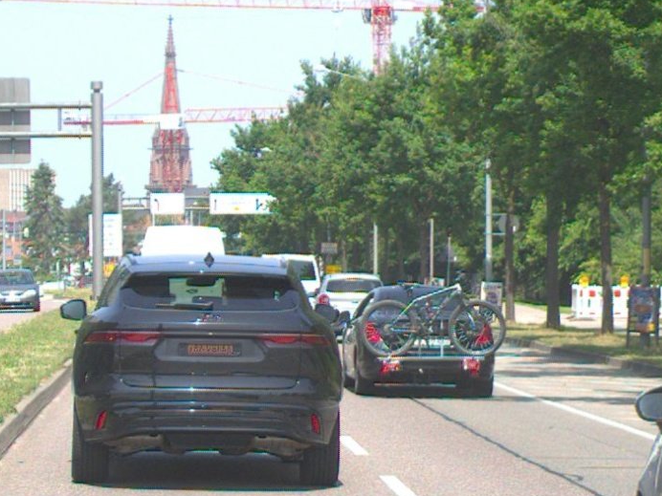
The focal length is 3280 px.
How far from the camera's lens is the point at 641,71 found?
2240 inches

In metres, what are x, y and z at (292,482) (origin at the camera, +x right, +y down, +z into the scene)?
(-0.28, 1.66, 23.33)

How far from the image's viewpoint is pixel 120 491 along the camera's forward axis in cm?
2193

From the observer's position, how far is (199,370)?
72.8 feet

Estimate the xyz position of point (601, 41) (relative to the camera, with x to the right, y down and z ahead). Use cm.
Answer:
(456, -347, 5553)

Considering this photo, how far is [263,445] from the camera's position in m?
22.5

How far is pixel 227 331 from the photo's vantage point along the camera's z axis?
2225 cm

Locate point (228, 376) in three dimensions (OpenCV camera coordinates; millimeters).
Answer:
(-691, 856, 22010)

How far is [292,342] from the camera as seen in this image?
2223 centimetres

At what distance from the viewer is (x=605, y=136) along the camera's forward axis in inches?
2757

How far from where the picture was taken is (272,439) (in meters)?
22.4

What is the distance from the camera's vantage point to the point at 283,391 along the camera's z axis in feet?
73.0
